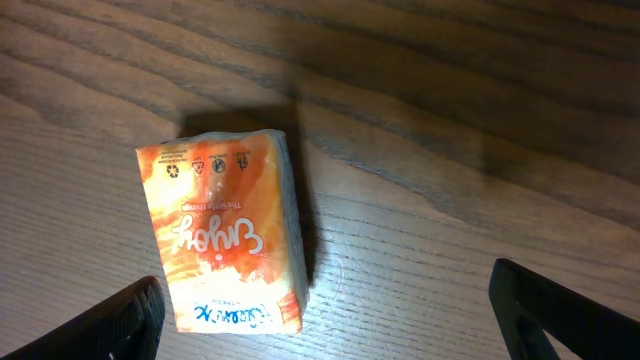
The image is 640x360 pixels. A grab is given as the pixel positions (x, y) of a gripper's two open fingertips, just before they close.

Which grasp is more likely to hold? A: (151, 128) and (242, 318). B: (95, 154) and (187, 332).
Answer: A

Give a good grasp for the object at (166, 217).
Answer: [[150, 234], [346, 232]]

